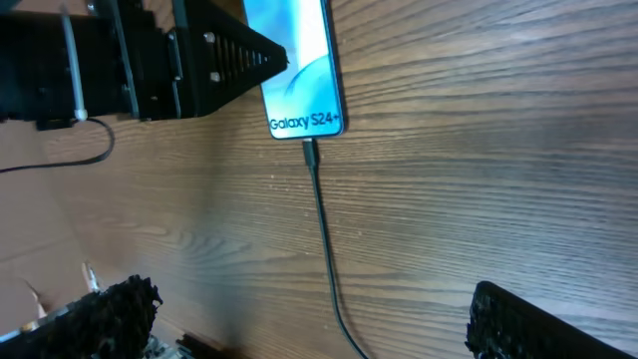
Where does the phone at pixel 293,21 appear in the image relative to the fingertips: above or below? Above.
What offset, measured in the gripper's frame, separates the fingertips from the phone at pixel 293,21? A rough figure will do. Left 0.02 m, up 0.08 m and forward 0.18 m.
